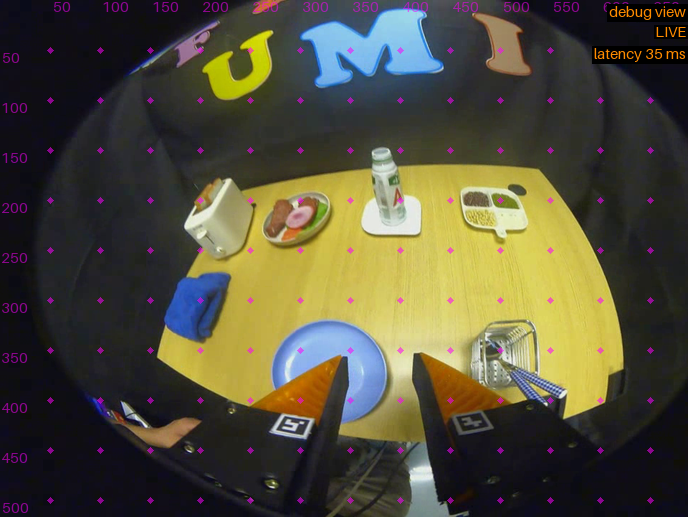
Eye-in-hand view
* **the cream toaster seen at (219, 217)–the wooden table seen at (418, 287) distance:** 52.8 centimetres
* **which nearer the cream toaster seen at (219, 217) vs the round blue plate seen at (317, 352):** The round blue plate
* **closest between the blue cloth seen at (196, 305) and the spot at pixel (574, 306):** The spot at pixel (574, 306)
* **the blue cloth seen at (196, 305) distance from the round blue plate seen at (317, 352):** 30.9 centimetres
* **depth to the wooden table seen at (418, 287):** 42.4 centimetres
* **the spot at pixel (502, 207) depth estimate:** 46.4 centimetres
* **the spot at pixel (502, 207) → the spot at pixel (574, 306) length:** 31.8 centimetres
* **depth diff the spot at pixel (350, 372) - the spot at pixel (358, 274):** -14.0 centimetres
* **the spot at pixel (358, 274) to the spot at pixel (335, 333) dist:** 15.0 centimetres
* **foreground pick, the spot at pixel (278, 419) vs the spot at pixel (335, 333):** The spot at pixel (278, 419)
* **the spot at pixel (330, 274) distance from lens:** 49.9 centimetres
